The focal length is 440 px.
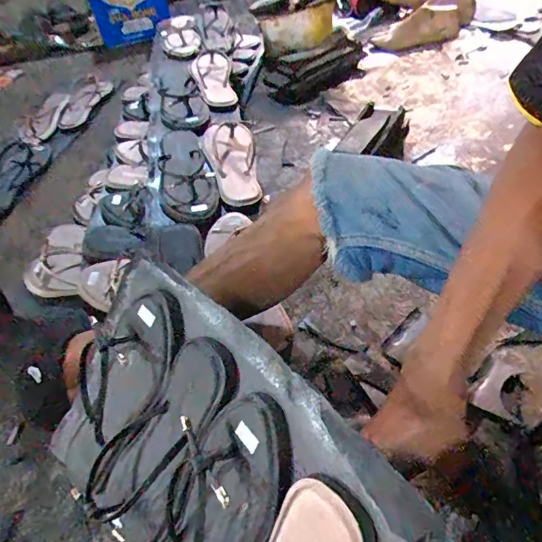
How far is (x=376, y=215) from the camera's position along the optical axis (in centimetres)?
46.3

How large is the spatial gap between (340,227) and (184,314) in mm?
188

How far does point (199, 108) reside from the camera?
2.820ft

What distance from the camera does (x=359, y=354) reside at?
593 mm

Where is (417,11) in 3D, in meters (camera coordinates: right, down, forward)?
(0.389, -0.688, 1.171)

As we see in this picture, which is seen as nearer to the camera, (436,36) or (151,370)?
(151,370)

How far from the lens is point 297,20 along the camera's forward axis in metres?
1.141

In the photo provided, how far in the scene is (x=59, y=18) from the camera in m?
1.422

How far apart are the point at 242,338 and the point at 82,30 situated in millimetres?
1653

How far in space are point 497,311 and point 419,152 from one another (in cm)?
57.8

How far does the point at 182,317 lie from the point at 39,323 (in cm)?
31.9

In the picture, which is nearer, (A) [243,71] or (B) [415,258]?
(B) [415,258]

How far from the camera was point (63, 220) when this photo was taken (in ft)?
2.793

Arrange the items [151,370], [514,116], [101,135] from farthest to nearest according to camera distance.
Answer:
1. [101,135]
2. [514,116]
3. [151,370]

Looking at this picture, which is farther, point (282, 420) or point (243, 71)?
point (243, 71)

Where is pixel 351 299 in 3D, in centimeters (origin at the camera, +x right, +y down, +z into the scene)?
(12.1, 4.2, 66.2)

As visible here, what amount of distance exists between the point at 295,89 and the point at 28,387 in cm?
86.4

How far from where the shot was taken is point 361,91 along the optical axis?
103.5 centimetres

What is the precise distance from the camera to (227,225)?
679 mm

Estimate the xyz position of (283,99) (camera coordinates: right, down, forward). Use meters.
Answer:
(0.031, -0.408, 1.052)

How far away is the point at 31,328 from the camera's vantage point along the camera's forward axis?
0.619 metres

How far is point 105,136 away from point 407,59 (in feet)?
2.496

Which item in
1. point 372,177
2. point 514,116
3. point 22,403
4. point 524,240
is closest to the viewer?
point 524,240
